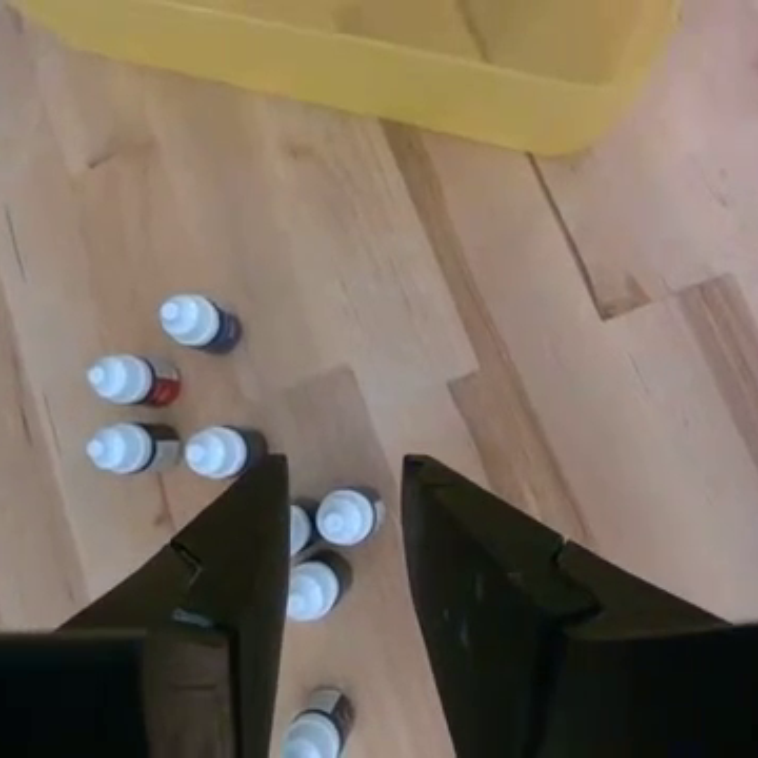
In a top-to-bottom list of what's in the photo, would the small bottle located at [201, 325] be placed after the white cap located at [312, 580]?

no

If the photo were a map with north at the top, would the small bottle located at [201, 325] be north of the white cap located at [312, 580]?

yes

